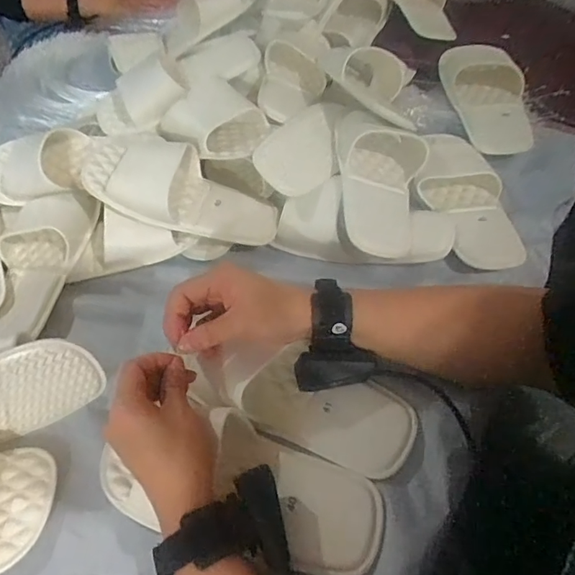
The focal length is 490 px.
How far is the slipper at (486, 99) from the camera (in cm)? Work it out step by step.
Opposite edges: (486, 45), (486, 154)
True size parallel to the image plane: about 14.9 cm
Apparent size = 154 - 45 = 109 px
Depth = focal length * true size / apparent size = 490 * 14.9 / 109 = 67.0 cm
